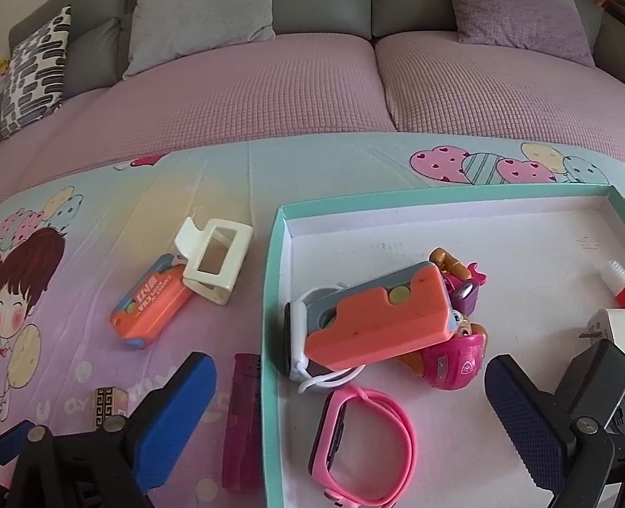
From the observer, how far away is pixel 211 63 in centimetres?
55.1

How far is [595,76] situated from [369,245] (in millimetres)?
773

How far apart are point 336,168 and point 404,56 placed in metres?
0.44

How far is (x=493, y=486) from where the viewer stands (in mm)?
116

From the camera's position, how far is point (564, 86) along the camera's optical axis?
1.279ft

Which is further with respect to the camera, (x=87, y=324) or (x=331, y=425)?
(x=87, y=324)

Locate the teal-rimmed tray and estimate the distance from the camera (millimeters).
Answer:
[271,310], 178 millimeters

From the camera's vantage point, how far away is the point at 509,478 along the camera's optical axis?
11.6cm

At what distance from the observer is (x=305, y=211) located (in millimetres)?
222

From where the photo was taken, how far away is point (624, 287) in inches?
5.81

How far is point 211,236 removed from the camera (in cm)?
21.6

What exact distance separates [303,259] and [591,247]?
23.2 centimetres

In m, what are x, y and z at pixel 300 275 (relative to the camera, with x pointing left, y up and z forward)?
(0.008, -0.014, 0.218)

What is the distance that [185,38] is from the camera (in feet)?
1.98

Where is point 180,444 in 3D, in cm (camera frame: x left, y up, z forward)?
(4.1, -5.6, 8.0)

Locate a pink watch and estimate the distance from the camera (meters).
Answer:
[363, 447], 0.144 meters

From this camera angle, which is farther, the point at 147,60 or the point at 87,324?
the point at 147,60

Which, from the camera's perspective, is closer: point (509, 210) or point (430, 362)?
point (430, 362)

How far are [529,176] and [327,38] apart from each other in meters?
0.61
